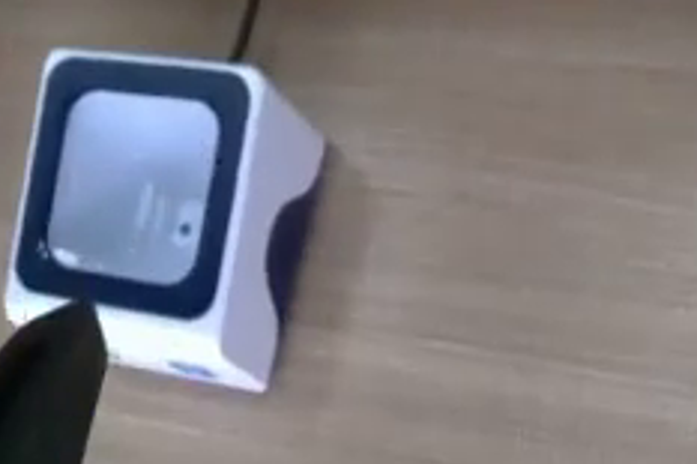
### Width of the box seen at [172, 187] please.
10.5 cm

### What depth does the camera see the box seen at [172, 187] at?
35.3 cm

